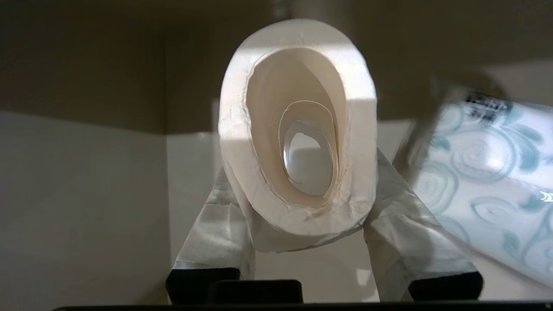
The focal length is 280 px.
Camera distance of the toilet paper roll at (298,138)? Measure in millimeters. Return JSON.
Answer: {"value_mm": 245}
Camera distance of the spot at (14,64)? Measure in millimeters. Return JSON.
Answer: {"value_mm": 186}
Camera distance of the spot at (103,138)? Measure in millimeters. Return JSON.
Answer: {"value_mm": 243}
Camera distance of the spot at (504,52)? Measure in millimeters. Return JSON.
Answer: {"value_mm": 188}
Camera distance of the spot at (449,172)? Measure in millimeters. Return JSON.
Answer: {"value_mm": 157}
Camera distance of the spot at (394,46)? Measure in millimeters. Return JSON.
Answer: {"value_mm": 213}
